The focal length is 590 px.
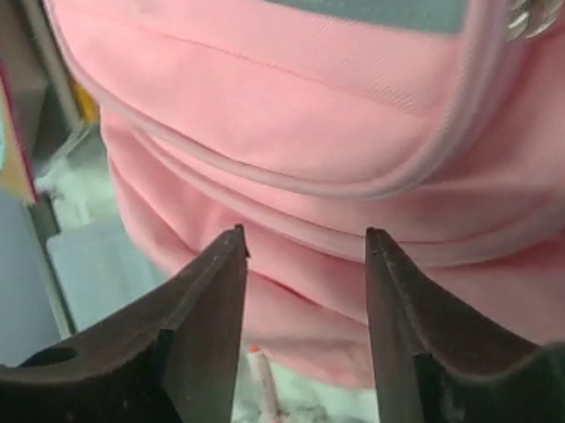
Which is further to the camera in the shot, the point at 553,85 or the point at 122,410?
the point at 553,85

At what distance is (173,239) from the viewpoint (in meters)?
0.262

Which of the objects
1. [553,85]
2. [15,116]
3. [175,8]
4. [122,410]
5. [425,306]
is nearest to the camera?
[122,410]

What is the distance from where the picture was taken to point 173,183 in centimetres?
26.0

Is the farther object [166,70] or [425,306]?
[166,70]

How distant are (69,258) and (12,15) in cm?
18.1

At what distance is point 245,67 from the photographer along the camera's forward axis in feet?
0.598

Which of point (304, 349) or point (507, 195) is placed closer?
point (507, 195)

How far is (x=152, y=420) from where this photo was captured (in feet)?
0.245

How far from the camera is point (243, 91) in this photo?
18.6cm

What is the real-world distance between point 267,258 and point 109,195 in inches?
11.38

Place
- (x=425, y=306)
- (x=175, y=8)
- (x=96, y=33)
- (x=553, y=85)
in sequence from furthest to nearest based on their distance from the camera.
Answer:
(x=96, y=33), (x=175, y=8), (x=553, y=85), (x=425, y=306)

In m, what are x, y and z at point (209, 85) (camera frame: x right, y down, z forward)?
(-0.024, -0.042, 0.194)

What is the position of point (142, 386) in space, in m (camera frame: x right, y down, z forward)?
(-0.016, 0.020, 0.071)

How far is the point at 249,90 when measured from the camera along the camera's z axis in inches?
7.26

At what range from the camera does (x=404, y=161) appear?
0.164 metres

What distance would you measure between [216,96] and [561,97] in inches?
4.17

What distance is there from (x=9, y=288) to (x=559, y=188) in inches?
29.54

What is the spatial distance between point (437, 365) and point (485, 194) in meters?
0.117

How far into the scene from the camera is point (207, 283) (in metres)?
0.107

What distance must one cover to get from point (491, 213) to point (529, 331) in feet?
0.131

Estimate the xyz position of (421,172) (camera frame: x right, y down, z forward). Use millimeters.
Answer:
(40, -11, 165)

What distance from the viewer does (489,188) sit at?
169 mm
